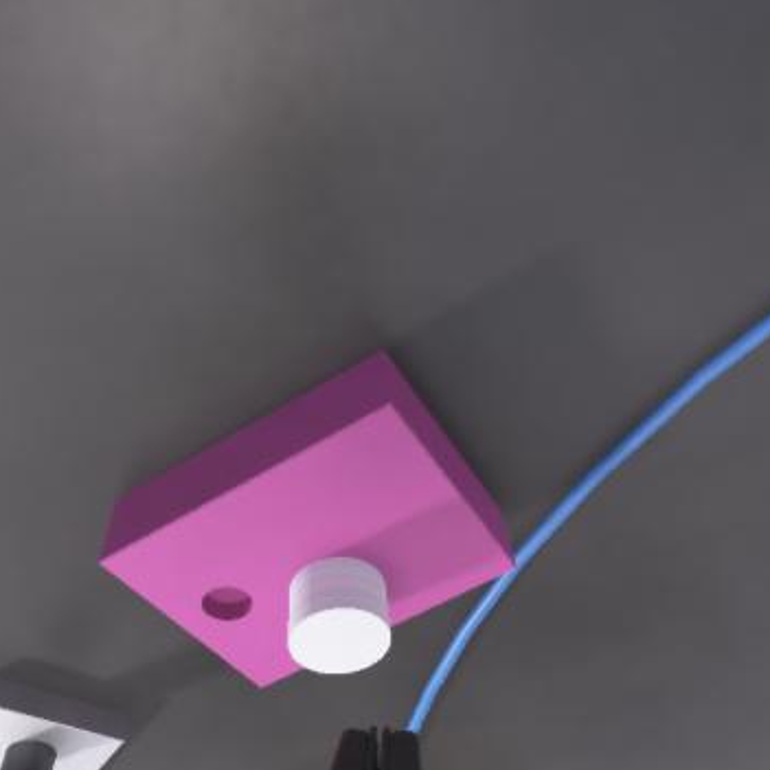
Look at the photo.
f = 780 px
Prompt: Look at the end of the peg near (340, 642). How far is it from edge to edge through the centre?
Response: Approximately 2.5 cm.

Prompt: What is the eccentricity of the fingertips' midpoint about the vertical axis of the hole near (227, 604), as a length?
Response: Approximately 4.7 cm.

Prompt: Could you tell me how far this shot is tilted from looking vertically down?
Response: Approximately 34 degrees.

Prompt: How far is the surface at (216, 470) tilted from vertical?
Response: Approximately 0 degrees.

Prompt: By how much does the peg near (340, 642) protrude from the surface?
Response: Approximately 1.7 cm.

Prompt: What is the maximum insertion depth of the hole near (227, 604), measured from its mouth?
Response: Approximately 0.6 cm.

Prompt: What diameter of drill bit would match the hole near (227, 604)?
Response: Approximately 1.3 cm.

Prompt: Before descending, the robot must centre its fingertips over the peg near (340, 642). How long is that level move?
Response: Approximately 2.9 cm.

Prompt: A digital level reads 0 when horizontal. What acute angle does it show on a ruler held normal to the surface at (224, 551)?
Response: Approximately 90 degrees.

